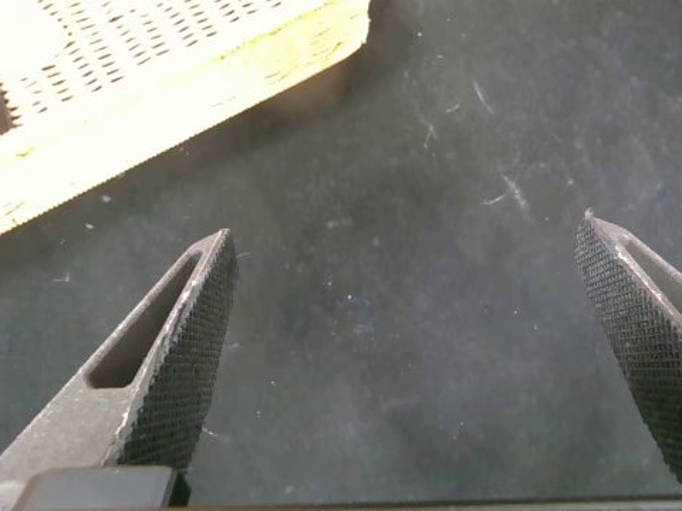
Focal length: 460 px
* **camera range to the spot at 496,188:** 0.281 meters
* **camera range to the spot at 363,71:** 0.289 meters
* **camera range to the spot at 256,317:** 0.258 meters
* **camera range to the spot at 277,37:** 0.232 meters
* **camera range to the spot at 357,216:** 0.271 meters
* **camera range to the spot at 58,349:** 0.249 meters
